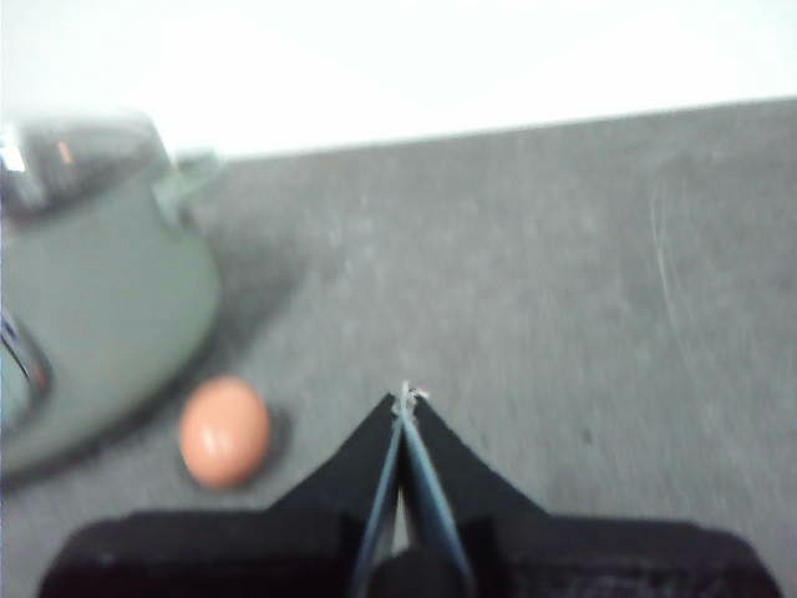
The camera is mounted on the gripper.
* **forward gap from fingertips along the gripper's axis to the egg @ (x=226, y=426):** 12.5 cm
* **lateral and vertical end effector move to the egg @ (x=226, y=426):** left by 9.1 cm, down by 9.1 cm
